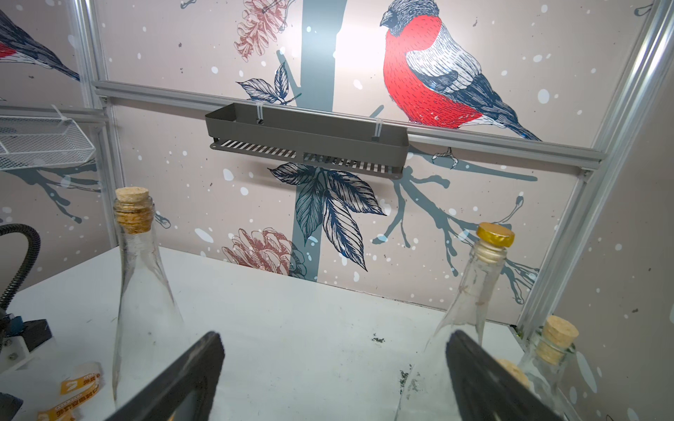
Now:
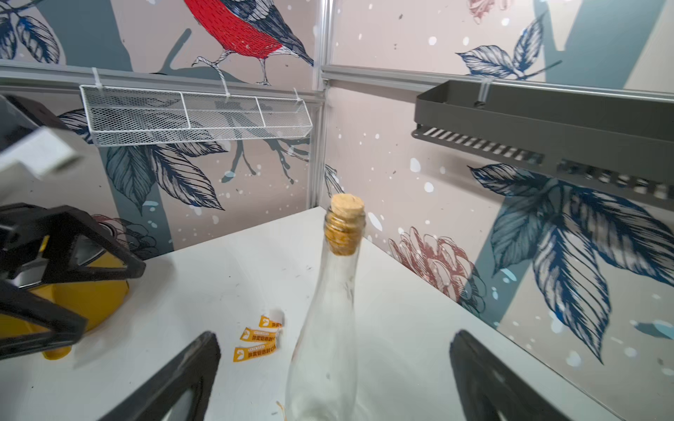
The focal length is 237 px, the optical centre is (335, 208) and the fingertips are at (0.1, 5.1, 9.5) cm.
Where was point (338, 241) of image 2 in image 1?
[131, 222]
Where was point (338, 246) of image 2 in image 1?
[132, 226]
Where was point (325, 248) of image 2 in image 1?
[121, 234]
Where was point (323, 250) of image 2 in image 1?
[120, 237]
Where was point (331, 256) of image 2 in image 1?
[128, 236]
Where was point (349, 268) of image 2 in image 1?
[149, 243]
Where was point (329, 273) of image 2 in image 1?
[130, 251]
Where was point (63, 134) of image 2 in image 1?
out of view
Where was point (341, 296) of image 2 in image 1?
[151, 268]
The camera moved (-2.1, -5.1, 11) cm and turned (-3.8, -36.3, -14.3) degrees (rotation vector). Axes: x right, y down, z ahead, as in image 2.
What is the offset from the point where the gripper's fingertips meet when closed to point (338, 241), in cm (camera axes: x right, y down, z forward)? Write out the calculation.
Match in image 1: (131, 222)
Lens distortion: small
With the camera's turn undone = (131, 222) rotated by (3.8, 36.3, 14.3) degrees = (319, 182)
Disparity in y = 182 − 241 = -59 px
Pixels from centre = 182 − 208 = -26 px
Depth = (focal length × move down − pixels from centre × move ahead) / disparity = (237 × (-5.1) − (-26) × 11) / (-59) = (-1208.7 − (-286)) / (-59) = -922.7 / (-59) = 15.6 cm
Right of the camera = (x − centre x) × depth / focal length = (338 − 335) × 15.6 / 237 = 0.2 cm
Down from the camera = (y − centre y) × depth / focal length = (241 − 208) × 15.6 / 237 = 2.2 cm
From the fingertips = (right, down, depth) − fingertips = (0.2, 2.2, 15.6) − (0.1, 5.1, 9.5) = (0.1, -2.9, 6.1) cm
Between the fingers? no
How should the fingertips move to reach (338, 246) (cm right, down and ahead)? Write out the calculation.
Match in image 1: (132, 226)
Lens distortion: small
With the camera's turn undone = (132, 226) rotated by (3.8, 36.3, 14.3) degrees = (319, 185)
Disparity in y = 185 − 246 = -61 px
Pixels from centre = 185 − 208 = -23 px
Depth = (focal length × move down − pixels from centre × move ahead) / disparity = (237 × (-5.1) − (-23) × 11) / (-61) = (-1208.7 − (-253)) / (-61) = -955.7 / (-61) = 15.7 cm
Right of the camera ≈ 0.3 cm
Down from the camera ≈ 2.4 cm
From the fingertips = (right, down, depth) − fingertips = (0.3, 2.4, 15.7) − (0.1, 5.1, 9.5) = (0.2, -2.7, 6.2) cm
Between the fingers? no
